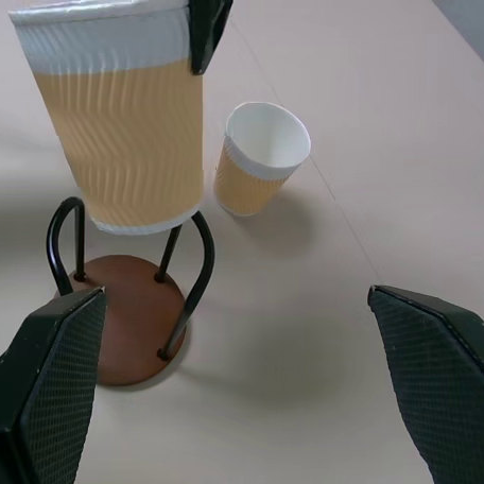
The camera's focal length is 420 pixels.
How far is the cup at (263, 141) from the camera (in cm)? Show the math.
Actual size ≈ 9.7 cm
Endpoints: (217, 196), (289, 111)
Size in the image = √((289 - 217)² + (196 - 111)²) = 111 px
Distance = focal length · actual size / size in the image = 420 · 9.7 / 111 = 36.7 cm
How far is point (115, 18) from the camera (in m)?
0.135
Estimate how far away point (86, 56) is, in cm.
14.2
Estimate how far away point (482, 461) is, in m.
0.064
